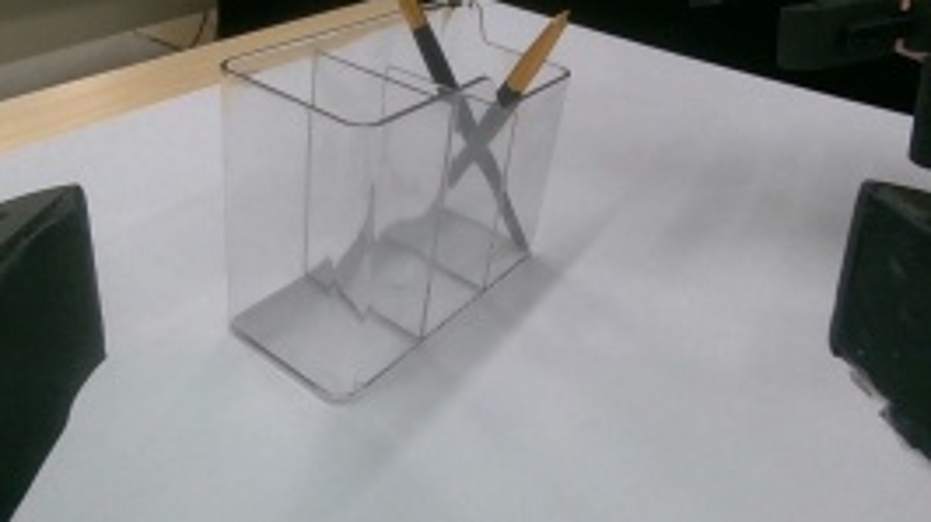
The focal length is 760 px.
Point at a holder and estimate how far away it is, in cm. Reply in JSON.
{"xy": [348, 250], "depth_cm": 22.5}
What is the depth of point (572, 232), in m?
0.355
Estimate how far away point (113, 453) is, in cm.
22.5
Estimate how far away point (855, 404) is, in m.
0.268
